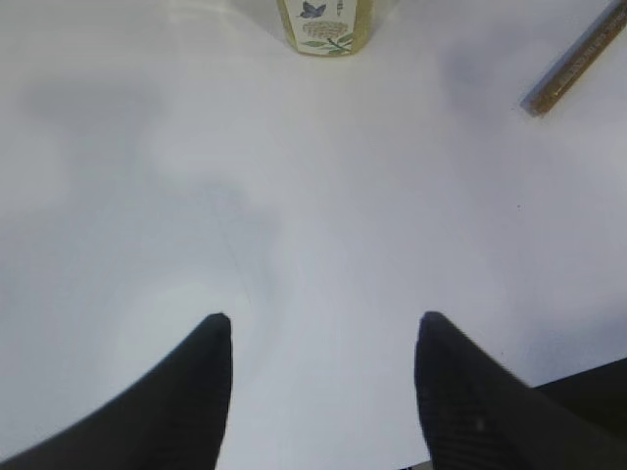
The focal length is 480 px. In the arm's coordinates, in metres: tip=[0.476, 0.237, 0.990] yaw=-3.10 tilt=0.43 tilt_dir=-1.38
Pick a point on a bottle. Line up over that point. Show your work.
Bottle: at (327, 28)
Going straight down, the gripper lands at: (338, 280)
Offset right in the picture: about -0.007 m
Offset up in the picture: about 0.160 m
Picture right, in the arm's axes = (cos(yaw), sin(yaw)) = (cos(-3.10), sin(-3.10)) = (-0.999, -0.042)
Picture up, in the arm's axes = (-sin(yaw), cos(yaw)) = (0.042, -0.999)
Move = offset right * picture right + offset up * picture up = -0.007 * (-0.999, -0.042) + 0.160 * (0.042, -0.999) = (0.014, -0.160) m
Target = tip + move = (0.476, 0.237) + (0.014, -0.160) = (0.490, 0.077) m
Distance to move = sqrt(0.014^2 + (-0.160)^2) = 0.161 m
Lined up to begin with (within 0.02 m)? 0.161 >= 0.02, so no
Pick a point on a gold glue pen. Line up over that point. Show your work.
Gold glue pen: at (560, 80)
Going straight down, the gripper lands at: (338, 280)
Offset right in the picture: about 0.151 m
Offset up in the picture: about 0.139 m
Picture right, in the arm's axes = (cos(yaw), sin(yaw)) = (cos(-3.10), sin(-3.10)) = (-0.999, -0.042)
Picture up, in the arm's axes = (-sin(yaw), cos(yaw)) = (0.042, -0.999)
Move = offset right * picture right + offset up * picture up = 0.151 * (-0.999, -0.042) + 0.139 * (0.042, -0.999) = (-0.145, -0.145) m
Target = tip + move = (0.476, 0.237) + (-0.145, -0.145) = (0.331, 0.092) m
Distance to move = sqrt((-0.145)^2 + (-0.145)^2) = 0.205 m
Lined up to begin with (within 0.02 m)? 0.205 >= 0.02, so no
